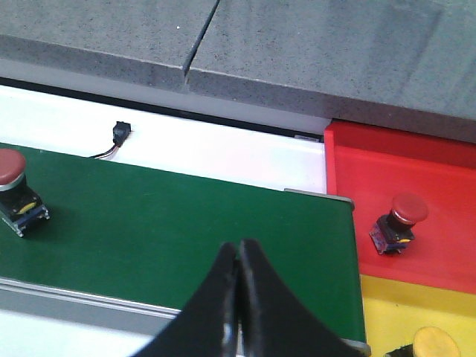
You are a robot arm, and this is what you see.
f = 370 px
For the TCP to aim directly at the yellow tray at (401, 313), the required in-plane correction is 17.1cm to the right and 21.0cm down.
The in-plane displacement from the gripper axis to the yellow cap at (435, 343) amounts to 15.7cm to the right and 16.6cm down.
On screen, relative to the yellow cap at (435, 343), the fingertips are higher.
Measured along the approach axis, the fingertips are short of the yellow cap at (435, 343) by 13.3cm.
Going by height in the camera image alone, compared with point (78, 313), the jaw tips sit higher.
